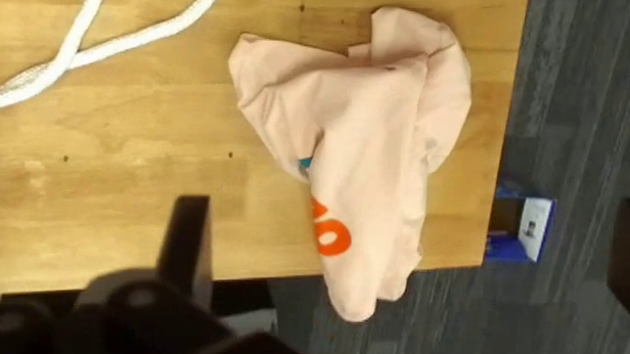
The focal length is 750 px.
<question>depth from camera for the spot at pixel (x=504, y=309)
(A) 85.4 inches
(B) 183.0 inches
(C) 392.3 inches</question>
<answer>A</answer>
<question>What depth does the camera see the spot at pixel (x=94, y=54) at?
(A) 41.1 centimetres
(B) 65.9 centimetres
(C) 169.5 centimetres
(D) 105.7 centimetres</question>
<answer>B</answer>
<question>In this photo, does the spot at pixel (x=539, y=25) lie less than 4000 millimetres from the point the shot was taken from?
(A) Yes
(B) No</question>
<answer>A</answer>
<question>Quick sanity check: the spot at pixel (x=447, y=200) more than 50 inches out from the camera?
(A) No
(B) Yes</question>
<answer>A</answer>
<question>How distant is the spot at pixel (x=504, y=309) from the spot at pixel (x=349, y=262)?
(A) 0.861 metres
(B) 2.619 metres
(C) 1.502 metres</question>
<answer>C</answer>
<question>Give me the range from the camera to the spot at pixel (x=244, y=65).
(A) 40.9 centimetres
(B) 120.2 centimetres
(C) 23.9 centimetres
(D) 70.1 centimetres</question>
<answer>D</answer>
